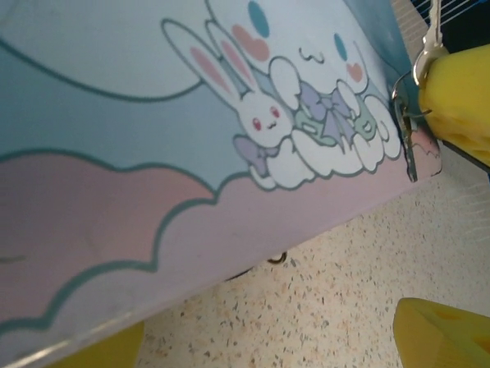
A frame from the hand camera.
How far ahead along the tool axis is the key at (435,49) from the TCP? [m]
About 0.044 meters along the axis.

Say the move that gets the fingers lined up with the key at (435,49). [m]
The offset is 0.053 meters right and 0.069 meters up.

